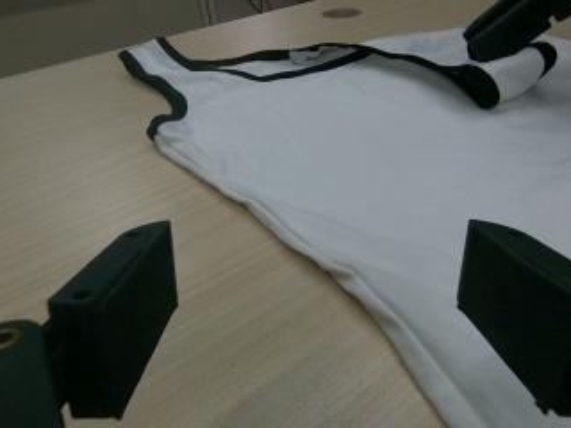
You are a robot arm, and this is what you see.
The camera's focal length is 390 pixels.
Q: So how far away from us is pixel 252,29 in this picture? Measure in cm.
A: Roughly 45.2 centimetres.
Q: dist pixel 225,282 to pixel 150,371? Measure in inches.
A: Estimated: 1.7 inches.
